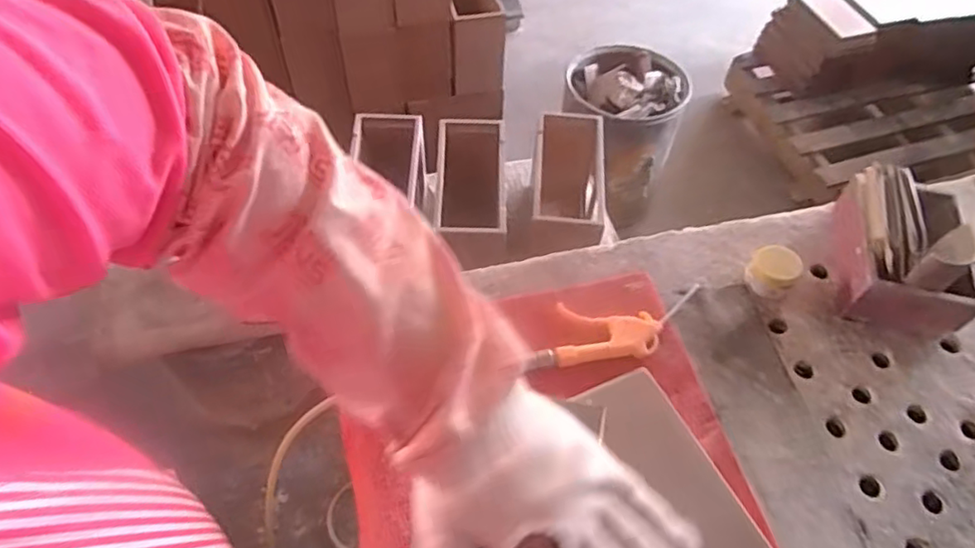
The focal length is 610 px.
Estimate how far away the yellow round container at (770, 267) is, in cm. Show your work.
Edge pixels: (744, 271), (804, 271)
Actual size ≈ 7.7 cm
Size in the image = 804 − 744 = 60 px
Depth = focal length × actual size ÷ size in the image = 610 × 7.7 ÷ 60 = 78.3 cm
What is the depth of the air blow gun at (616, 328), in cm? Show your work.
Edge pixels: (528, 369), (702, 283)
Actual size ≈ 23.6 cm
Size in the image = √((702 − 528)² + (369 − 283)²) = 194 px
Depth = focal length × actual size ÷ size in the image = 610 × 23.6 ÷ 194 = 74.2 cm
